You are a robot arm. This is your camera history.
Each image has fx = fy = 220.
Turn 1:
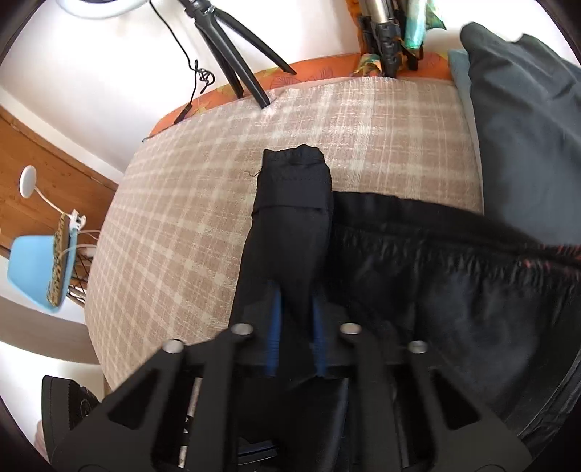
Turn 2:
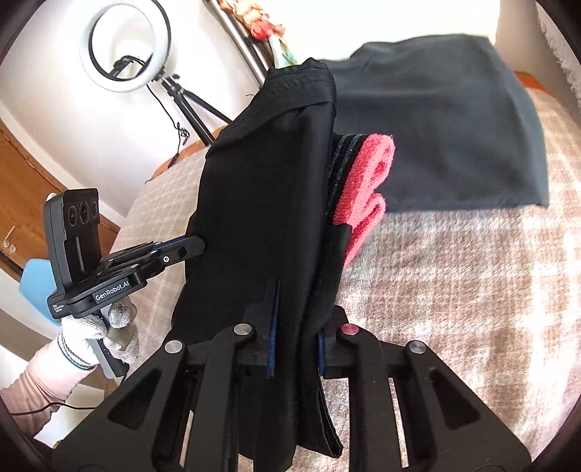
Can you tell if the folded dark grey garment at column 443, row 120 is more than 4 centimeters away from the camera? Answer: yes
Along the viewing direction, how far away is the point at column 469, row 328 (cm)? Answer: approx. 9.4 centimeters
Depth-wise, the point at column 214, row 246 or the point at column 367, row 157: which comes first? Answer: the point at column 367, row 157
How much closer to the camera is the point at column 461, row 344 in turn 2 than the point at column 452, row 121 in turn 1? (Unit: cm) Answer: 4.8 centimeters
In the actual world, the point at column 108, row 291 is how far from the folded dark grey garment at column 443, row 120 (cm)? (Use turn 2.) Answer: approx. 24.2 centimeters
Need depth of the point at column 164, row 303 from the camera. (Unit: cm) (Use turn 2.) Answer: approx. 25.0 centimeters
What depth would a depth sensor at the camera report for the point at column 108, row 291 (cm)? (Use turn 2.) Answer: approx. 11.3 centimeters
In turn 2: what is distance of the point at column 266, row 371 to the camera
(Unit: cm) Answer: approx. 6.4 centimeters
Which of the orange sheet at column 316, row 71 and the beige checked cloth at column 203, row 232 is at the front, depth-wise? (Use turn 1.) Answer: the beige checked cloth
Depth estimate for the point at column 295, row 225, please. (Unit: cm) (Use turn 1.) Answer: approx. 12.8 centimeters
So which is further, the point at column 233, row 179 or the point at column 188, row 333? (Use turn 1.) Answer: the point at column 233, row 179
